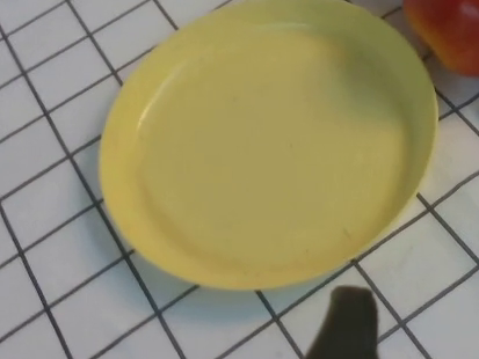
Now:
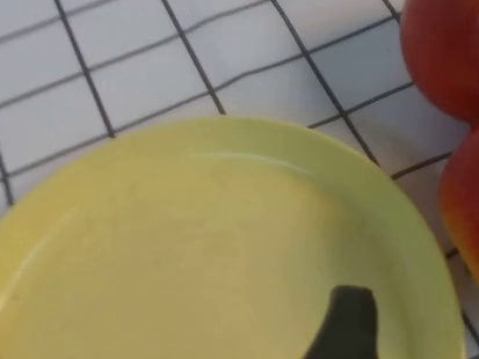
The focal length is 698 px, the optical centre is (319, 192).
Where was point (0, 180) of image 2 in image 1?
[111, 74]
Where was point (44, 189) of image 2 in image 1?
[145, 65]
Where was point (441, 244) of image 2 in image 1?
[419, 53]
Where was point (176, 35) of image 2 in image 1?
out of view
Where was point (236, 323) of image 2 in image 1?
[288, 124]
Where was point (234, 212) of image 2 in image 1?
[274, 61]
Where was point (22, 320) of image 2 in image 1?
[148, 148]
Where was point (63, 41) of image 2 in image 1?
out of view
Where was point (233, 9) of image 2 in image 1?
out of view
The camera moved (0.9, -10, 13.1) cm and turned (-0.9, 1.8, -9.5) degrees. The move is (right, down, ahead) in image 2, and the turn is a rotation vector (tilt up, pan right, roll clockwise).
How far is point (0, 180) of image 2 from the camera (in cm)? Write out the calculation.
In image 1: (111, 74)
Lens distortion: small
Corrected for the turn = (111, 74) rotated by (0.9, -1.8, 9.5) degrees = (110, 27)
Shift in y = 27 - 180 = -153 px
Pixels from centre = 27 - 192 = -165 px
Depth = (focal length * move down - pixels from centre * move ahead) / shift = (698 * (-10) - (-165) * 13.1) / (-153) = (-6980 - (-2161.5)) / (-153) = -4818.5 / (-153) = 31.5 cm
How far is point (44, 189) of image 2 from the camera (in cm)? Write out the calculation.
In image 1: (145, 65)
Lens distortion: small
Corrected for the turn = (145, 65) rotated by (0.9, -1.8, 9.5) degrees = (146, 23)
Shift in y = 23 - 189 = -166 px
Pixels from centre = 23 - 192 = -169 px
Depth = (focal length * move down - pixels from centre * move ahead) / shift = (698 * (-10) - (-169) * 13.1) / (-166) = (-6980 - (-2213.9)) / (-166) = -4766.1 / (-166) = 28.7 cm
